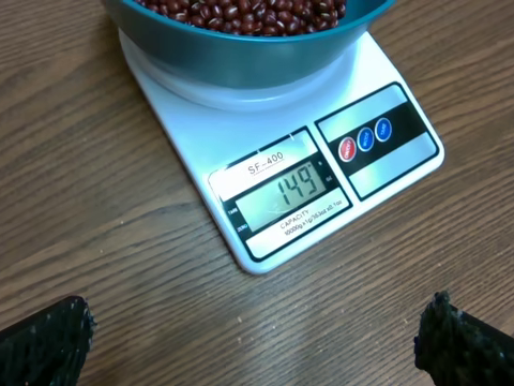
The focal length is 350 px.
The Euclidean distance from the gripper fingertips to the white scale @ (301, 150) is 12.8 centimetres.
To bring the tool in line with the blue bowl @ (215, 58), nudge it left.
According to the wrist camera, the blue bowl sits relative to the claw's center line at 5.9 centimetres up.
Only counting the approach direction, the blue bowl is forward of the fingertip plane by 8.1 centimetres.
